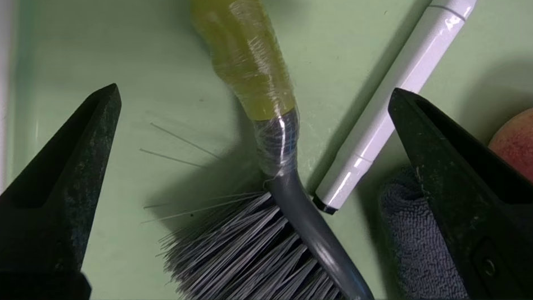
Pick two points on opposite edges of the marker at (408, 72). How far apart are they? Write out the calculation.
Physical span ≈ 1.8 cm
Opposite edges: (393, 62), (424, 83)
Apparent span = sqrt((424 - 393)^2 + (83 - 62)^2) = 37 px
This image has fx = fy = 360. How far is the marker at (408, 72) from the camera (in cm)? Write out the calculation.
Depth = focal length * physical span / apparent span = 360 * 1.8 / 37 = 17.5 cm
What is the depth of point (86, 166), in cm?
9.0
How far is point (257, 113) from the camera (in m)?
0.154
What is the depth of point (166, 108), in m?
0.178
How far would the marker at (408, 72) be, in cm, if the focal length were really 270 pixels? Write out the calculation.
Depth = focal length * physical span / apparent span = 270 * 1.8 / 37 = 13.1 cm
